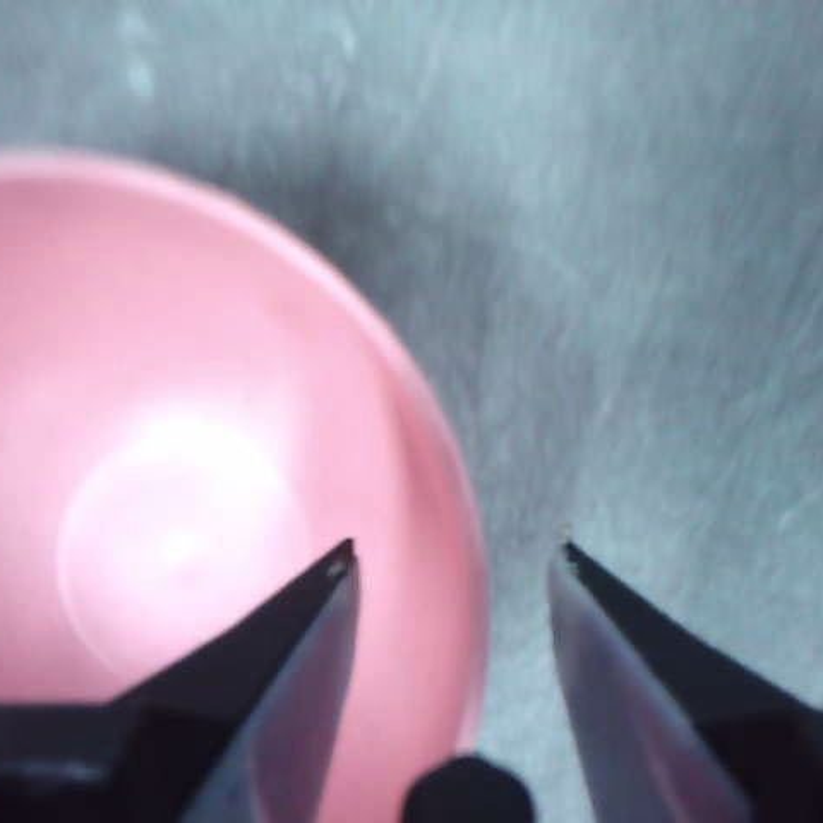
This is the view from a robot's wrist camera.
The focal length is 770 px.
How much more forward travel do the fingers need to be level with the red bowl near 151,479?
around 0.063 meters
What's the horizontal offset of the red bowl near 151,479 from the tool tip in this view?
0.078 meters left
